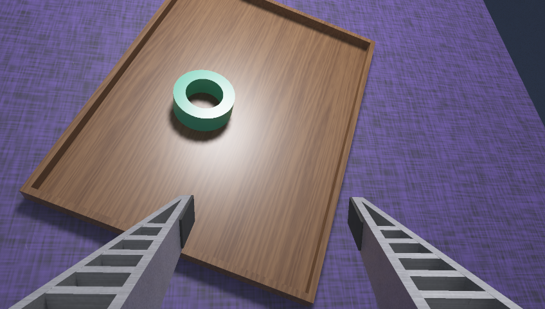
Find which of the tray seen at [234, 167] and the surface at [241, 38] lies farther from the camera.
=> The surface at [241, 38]
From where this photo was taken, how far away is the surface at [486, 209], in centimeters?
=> 36.8 centimeters
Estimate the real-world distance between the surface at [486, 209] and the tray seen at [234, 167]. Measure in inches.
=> 9.4 inches
